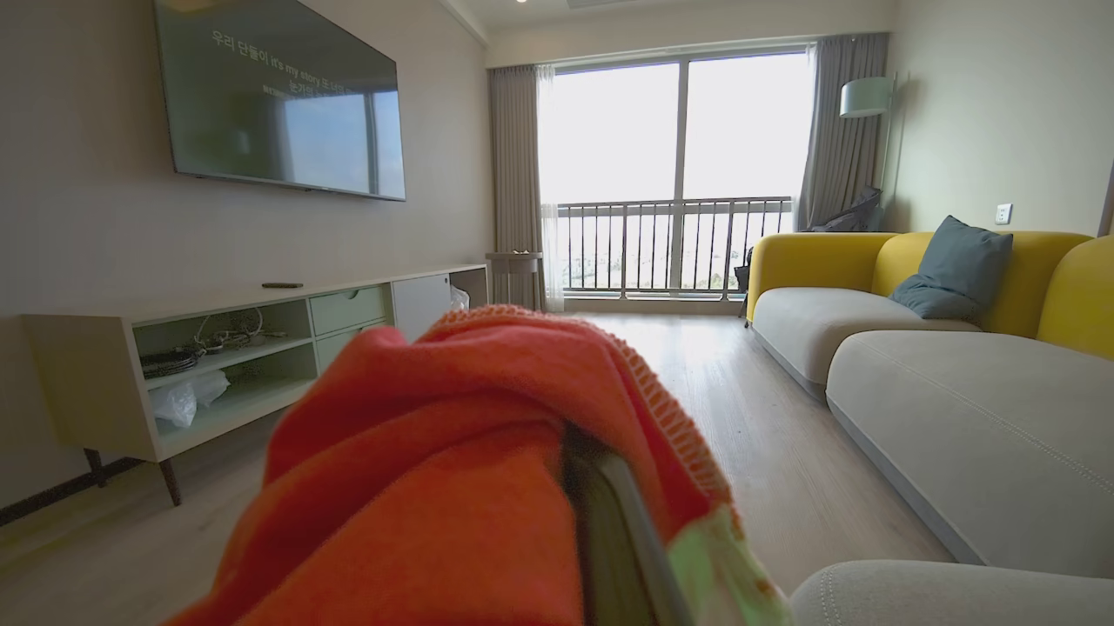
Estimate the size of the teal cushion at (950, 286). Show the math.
Physical size ≈ 35.0 cm
Edge pixels: (930, 318), (986, 230)
Apparent size = √((986 − 930)² + (318 − 230)²) = 104 px
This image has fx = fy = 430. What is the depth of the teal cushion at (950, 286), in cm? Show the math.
Depth = focal length × physical size ÷ apparent size = 430 × 35.0 ÷ 104 = 144.7 cm
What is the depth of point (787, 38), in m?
3.041
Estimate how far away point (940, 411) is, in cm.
86.1
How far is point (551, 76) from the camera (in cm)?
353.1
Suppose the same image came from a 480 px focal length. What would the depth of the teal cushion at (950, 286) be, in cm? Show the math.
Depth = focal length × physical size ÷ apparent size = 480 × 35.0 ÷ 104 = 161.5 cm
